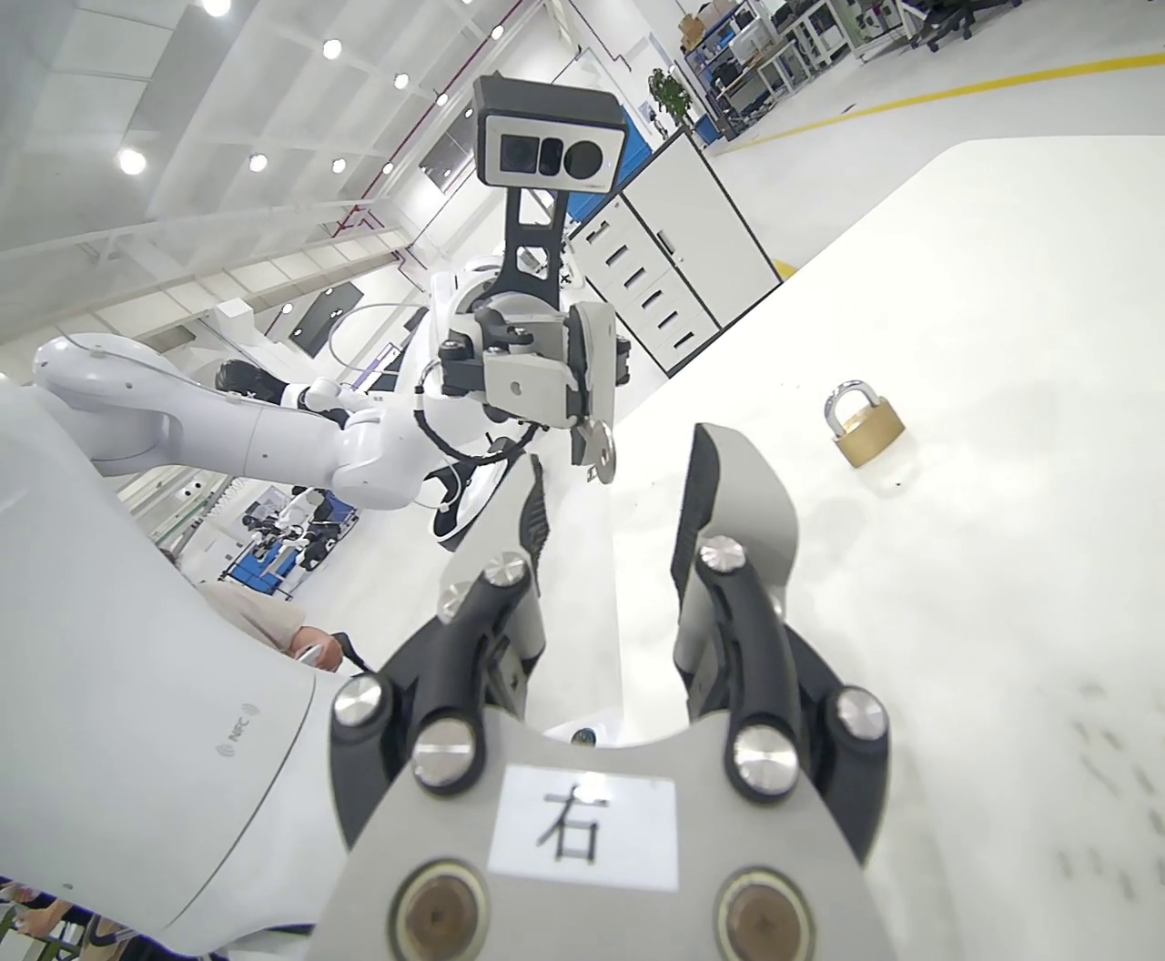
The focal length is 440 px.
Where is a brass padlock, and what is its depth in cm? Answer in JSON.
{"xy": [876, 425], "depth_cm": 30.1}
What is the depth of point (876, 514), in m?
0.280
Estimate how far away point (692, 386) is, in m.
0.586
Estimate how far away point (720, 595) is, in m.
0.078
